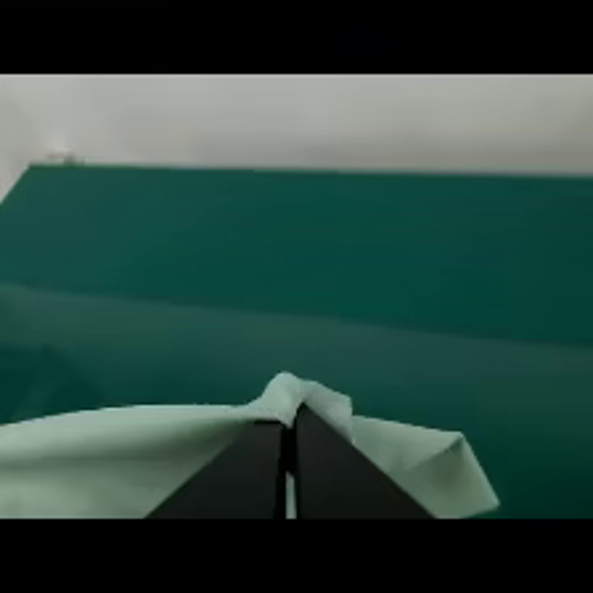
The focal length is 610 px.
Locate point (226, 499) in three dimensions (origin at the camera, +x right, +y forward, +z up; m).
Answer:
(-0.006, 0.110, -0.031)

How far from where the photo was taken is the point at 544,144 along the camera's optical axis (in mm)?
583

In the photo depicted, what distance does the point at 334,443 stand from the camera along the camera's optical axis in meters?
0.136

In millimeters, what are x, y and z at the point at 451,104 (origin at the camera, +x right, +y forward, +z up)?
(183, 575, 213)

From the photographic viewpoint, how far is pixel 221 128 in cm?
67.0

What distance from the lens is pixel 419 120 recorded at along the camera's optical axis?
23.52 inches

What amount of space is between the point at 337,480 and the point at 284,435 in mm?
30

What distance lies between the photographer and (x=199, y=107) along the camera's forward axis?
0.655 metres

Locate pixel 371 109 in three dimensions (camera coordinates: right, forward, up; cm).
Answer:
(11.3, 60.2, 21.8)

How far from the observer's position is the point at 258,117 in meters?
0.646

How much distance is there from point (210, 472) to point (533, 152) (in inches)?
22.95

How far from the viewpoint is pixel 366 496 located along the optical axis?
11.0cm

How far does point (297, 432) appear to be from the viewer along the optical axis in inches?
5.80

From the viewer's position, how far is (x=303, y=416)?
15.5cm

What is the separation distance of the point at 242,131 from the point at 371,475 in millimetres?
600

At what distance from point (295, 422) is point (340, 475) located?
0.034 m
